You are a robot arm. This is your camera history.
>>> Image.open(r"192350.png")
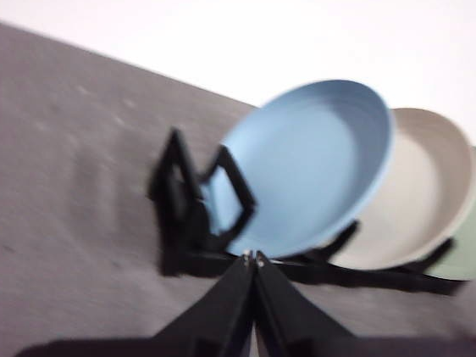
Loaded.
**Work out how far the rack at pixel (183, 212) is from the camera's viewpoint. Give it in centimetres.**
approximately 30.4 centimetres

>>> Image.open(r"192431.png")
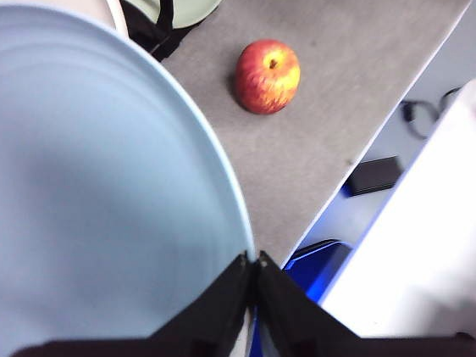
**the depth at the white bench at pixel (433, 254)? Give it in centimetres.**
approximately 41.2 centimetres

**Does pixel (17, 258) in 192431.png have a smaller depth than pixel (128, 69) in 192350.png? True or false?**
true

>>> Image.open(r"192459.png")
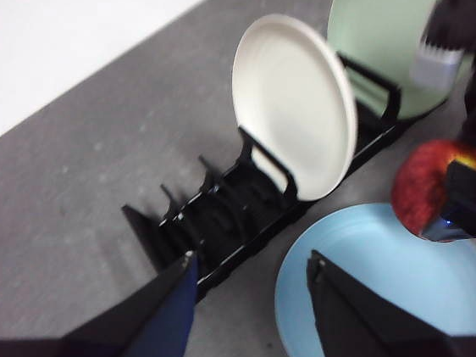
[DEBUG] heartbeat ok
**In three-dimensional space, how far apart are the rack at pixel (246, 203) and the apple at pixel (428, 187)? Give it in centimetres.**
approximately 23.6 centimetres

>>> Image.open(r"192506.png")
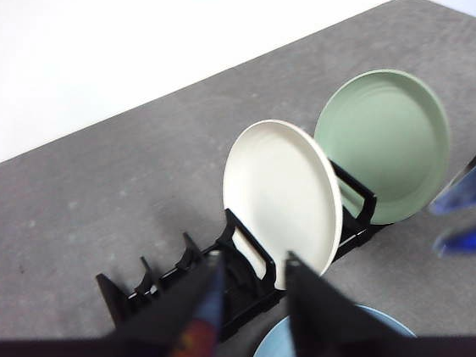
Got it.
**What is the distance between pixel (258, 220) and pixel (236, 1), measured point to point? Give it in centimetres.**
approximately 50.7 centimetres

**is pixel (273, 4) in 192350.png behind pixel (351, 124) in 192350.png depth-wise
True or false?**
true

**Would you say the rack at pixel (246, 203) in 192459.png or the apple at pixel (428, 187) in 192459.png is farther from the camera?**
the rack

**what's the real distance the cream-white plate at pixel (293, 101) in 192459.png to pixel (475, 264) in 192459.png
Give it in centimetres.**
approximately 25.1 centimetres

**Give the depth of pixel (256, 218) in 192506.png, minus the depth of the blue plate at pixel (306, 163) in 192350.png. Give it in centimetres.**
11.7 centimetres

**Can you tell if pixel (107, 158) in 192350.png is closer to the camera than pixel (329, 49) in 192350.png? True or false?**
true

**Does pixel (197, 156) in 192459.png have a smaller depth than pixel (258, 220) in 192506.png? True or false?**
false

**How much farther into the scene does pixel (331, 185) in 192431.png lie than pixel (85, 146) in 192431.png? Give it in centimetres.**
approximately 25.6 centimetres

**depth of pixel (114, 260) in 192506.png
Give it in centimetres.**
approximately 54.8 centimetres

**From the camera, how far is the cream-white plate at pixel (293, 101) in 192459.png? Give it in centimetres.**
approximately 43.5 centimetres

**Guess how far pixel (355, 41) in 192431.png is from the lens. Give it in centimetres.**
approximately 48.8 centimetres

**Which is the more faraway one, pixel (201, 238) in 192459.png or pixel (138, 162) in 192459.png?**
pixel (138, 162) in 192459.png

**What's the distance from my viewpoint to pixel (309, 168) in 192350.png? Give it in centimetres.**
approximately 37.4 centimetres

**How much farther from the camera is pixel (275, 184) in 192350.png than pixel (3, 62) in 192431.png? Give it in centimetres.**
22.6 centimetres

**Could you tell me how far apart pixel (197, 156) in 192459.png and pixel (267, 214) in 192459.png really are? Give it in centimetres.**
approximately 17.0 centimetres

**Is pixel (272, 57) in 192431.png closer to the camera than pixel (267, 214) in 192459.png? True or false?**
true

